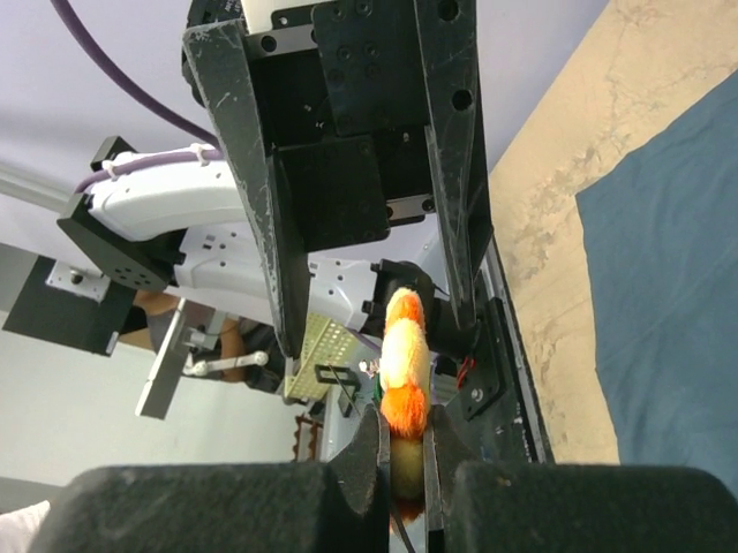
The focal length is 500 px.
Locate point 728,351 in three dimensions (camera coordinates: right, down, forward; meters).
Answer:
(0.227, 0.048, 0.293)

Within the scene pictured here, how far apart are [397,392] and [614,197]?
15.84 inches

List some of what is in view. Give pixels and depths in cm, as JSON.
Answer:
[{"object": "brooch", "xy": [404, 347], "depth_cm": 12.8}]

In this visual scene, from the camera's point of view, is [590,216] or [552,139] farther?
[552,139]

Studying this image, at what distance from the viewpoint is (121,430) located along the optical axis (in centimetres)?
265.7

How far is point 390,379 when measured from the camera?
4.85 inches

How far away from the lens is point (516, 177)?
64.8 cm

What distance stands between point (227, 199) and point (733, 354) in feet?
1.199

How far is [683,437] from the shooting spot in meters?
0.302

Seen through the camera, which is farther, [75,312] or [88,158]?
[75,312]

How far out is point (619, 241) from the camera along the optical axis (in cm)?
41.7

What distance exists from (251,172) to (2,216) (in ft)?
3.601

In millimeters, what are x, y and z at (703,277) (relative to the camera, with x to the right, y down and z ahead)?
(234, 0, 326)

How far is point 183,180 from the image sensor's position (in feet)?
1.317

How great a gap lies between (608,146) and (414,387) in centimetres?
45.6

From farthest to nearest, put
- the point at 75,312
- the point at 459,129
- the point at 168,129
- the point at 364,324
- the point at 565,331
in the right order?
the point at 75,312 → the point at 168,129 → the point at 364,324 → the point at 565,331 → the point at 459,129

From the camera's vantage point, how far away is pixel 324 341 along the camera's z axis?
1007mm

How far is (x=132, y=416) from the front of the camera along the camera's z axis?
2.712 metres
